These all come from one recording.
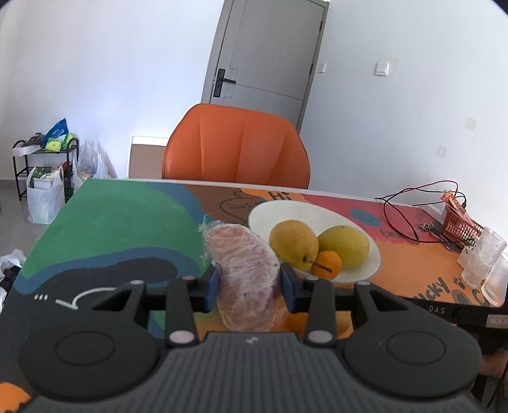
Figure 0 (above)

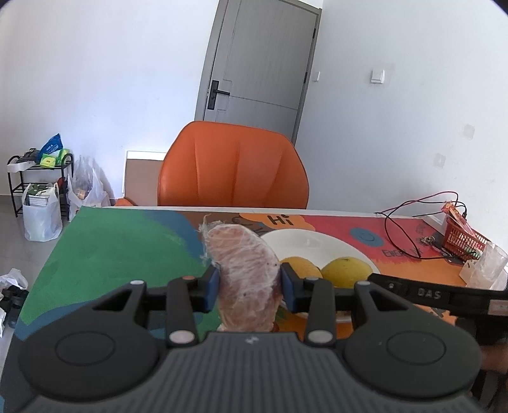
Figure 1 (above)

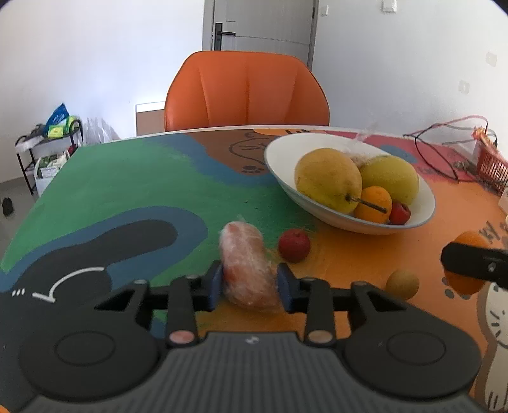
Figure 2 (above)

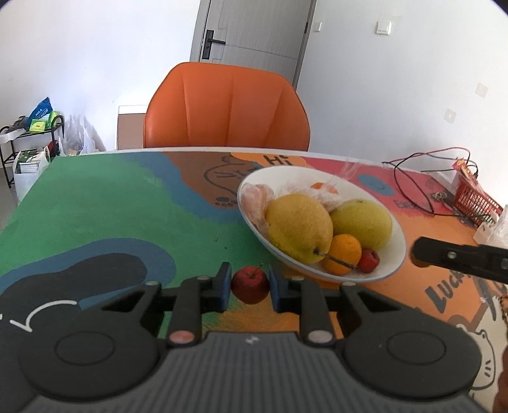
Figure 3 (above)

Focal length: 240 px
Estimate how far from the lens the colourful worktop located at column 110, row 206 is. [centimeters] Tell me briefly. Looks like 24.9 cm.
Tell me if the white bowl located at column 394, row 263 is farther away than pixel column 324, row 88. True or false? False
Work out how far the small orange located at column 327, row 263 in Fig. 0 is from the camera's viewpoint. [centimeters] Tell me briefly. About 26.9 cm from the camera.
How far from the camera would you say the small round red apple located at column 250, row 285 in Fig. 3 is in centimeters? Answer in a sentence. The camera is 12.2 cm from the small round red apple located at column 250, row 285 in Fig. 3.
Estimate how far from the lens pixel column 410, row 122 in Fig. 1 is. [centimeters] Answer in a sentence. I'd say 90.5 cm.
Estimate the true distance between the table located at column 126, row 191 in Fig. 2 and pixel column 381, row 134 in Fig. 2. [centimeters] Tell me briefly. Around 57.6 cm.
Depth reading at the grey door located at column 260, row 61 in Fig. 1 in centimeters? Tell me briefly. 161.2 cm.
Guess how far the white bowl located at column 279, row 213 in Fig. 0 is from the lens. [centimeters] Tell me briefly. Looks like 38.6 cm.
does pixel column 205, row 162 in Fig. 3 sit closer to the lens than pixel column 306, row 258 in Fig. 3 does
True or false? False
